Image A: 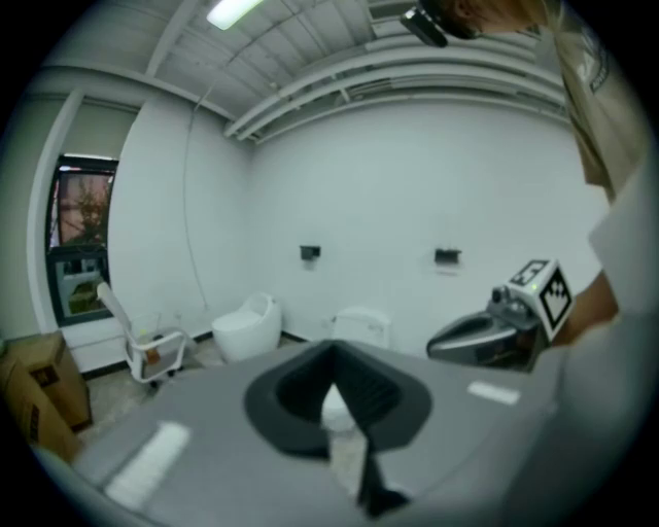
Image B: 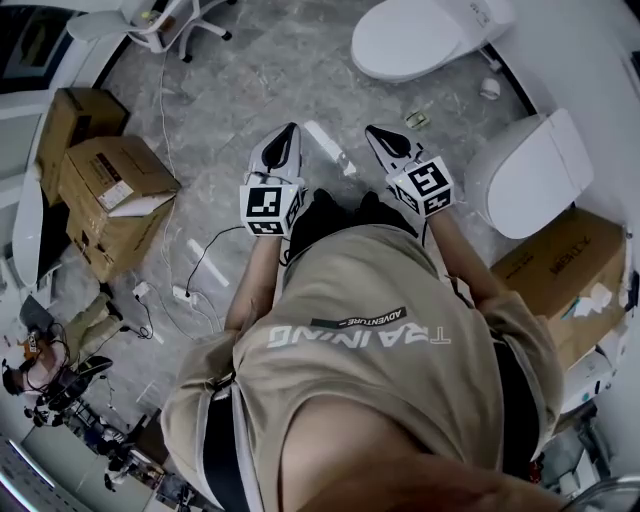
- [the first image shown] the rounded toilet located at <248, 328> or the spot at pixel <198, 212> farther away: the spot at pixel <198, 212>
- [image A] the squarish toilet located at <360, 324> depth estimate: 0.99 m
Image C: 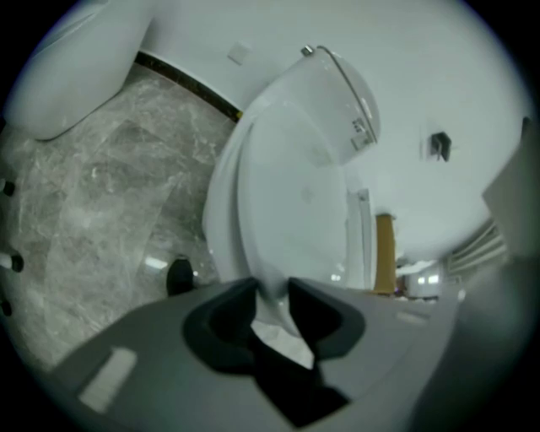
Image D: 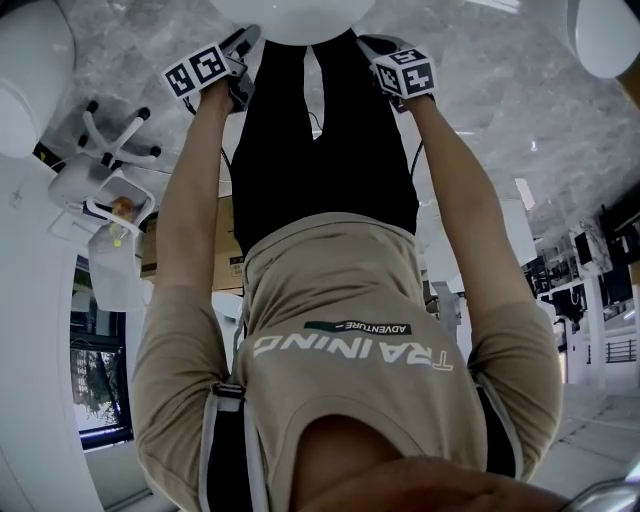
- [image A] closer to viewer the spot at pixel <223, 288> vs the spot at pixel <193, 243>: the spot at pixel <193, 243>
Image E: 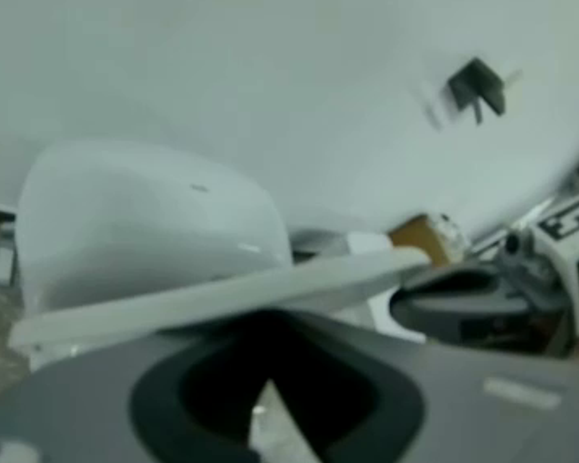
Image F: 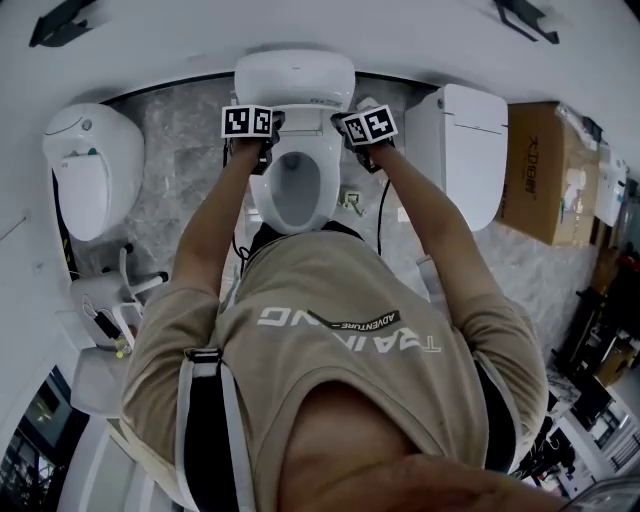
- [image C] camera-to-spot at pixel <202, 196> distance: 0.51 m
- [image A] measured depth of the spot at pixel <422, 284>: 1.06 m
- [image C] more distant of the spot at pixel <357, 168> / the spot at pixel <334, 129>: the spot at pixel <357, 168>
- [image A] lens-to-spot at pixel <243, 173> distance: 1.72 m
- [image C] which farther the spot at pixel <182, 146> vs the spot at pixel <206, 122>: the spot at pixel <206, 122>
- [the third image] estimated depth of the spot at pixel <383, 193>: 0.89 m
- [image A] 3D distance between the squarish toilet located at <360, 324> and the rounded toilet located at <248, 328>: 0.89 m
